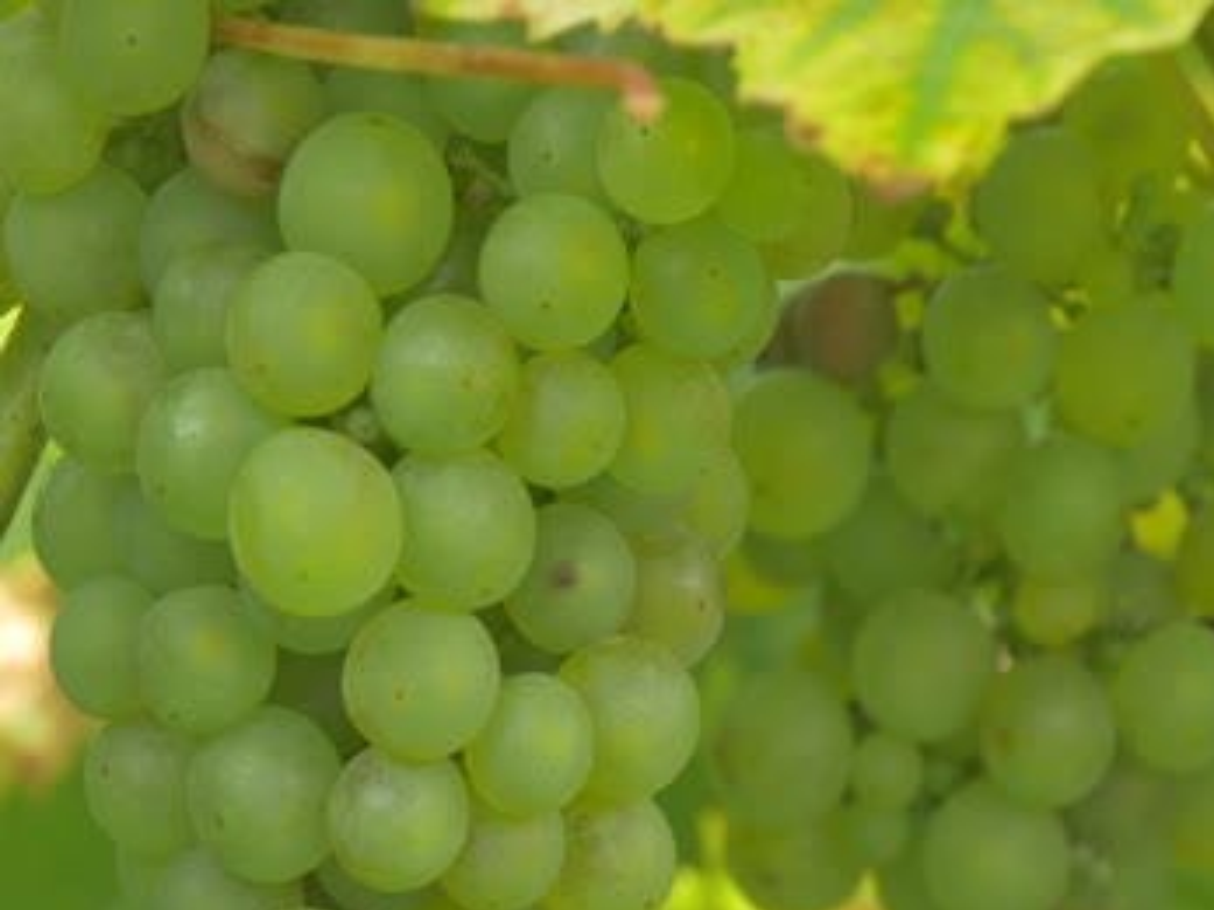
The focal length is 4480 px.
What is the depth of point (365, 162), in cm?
40.4
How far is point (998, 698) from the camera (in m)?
0.507
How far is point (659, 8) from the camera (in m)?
0.389
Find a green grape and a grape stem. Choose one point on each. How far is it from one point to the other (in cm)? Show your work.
Green grape: at (313, 523), depth ≈ 39.0 cm
Grape stem: at (446, 57), depth ≈ 39.0 cm
Offset across the image ≈ 4.2 cm
Depth offset = 39.0 - 39.0 = 0.0 cm
Distance = sqrt(offset across the image^2 + depth offset^2) = sqrt(4.2^2 + 0.0^2) = 4.2 cm
